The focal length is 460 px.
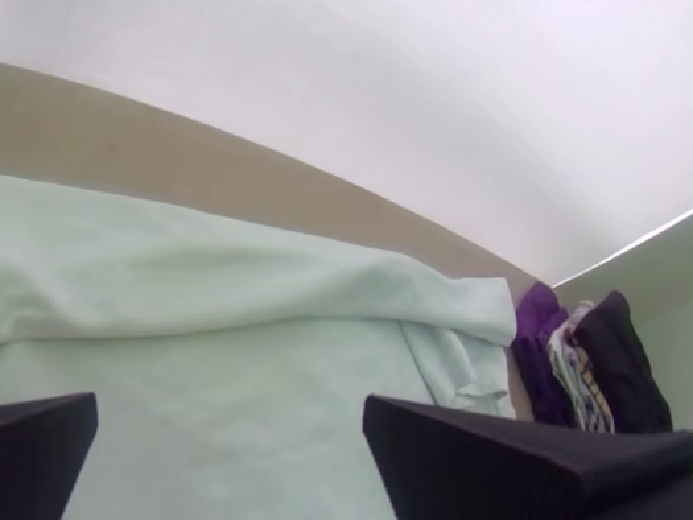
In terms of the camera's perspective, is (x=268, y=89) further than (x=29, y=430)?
Yes

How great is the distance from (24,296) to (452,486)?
0.779 ft

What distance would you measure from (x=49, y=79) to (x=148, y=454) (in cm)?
31.3

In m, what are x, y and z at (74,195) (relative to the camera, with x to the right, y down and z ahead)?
(-0.177, -0.046, 0.261)

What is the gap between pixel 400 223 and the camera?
558mm

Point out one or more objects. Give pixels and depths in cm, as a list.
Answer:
- shirt (196,454): 25.9 cm

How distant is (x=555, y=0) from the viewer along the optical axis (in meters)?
0.452

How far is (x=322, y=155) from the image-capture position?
63.7cm

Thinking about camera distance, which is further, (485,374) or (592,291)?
(592,291)

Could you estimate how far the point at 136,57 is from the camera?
434 mm

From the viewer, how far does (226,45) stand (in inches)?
17.87

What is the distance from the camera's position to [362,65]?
1.687 ft

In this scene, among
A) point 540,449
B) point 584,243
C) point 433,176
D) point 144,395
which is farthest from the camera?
point 584,243

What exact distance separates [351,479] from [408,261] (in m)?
0.214

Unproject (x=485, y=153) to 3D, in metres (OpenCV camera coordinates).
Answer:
(0.229, -0.169, 0.699)

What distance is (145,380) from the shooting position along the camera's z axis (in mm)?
258

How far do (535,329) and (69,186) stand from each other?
625 millimetres

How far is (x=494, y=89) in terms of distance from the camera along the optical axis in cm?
57.9
